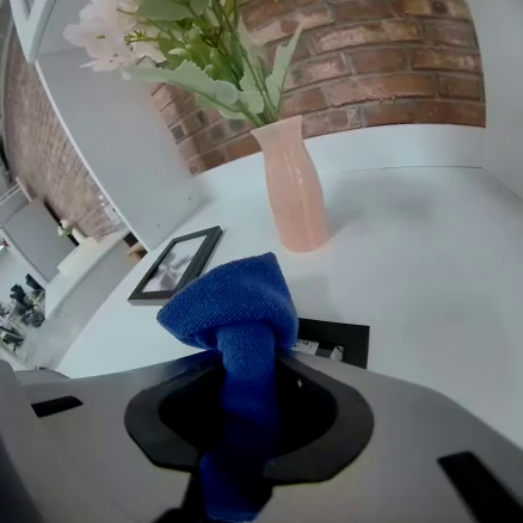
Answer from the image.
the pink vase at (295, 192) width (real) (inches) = 2
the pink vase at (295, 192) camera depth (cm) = 16
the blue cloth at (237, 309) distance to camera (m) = 0.09
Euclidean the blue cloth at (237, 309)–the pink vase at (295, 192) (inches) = 5
